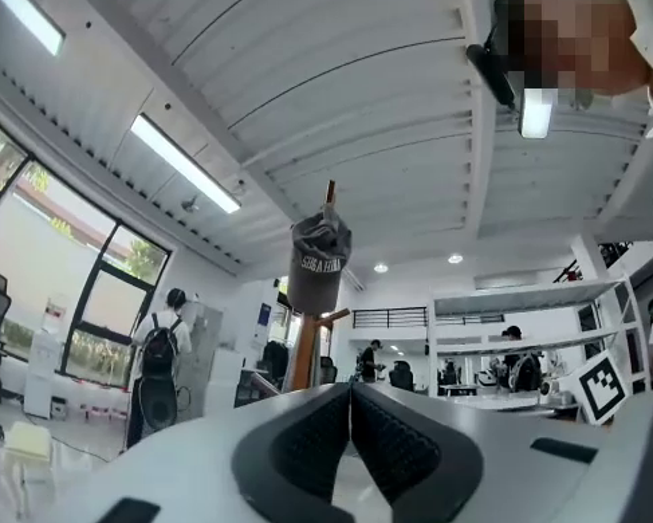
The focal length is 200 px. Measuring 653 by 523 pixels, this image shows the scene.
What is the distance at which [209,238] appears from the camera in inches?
122.76

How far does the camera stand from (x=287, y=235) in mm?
2877

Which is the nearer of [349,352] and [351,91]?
[351,91]

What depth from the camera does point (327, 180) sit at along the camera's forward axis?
6.461 ft

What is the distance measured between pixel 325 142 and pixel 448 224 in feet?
5.57

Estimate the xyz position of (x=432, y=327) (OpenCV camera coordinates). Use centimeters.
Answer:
(85.9, 53.7, 145.8)

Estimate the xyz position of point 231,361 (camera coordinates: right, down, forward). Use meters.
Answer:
(-1.501, 1.508, 2.801)

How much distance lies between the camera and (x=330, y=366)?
2896 millimetres

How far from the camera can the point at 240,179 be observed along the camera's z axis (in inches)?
79.94

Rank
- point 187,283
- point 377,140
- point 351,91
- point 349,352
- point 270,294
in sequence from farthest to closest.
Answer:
point 349,352
point 270,294
point 187,283
point 377,140
point 351,91

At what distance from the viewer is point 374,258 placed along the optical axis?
2663 mm

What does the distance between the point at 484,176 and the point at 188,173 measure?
2.52m

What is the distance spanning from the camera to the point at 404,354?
19.405 feet

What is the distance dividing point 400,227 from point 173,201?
3.01 metres

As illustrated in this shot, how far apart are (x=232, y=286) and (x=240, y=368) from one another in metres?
1.51

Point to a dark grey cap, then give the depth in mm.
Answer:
[317, 259], 415 mm

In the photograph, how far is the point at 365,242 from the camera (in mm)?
2759
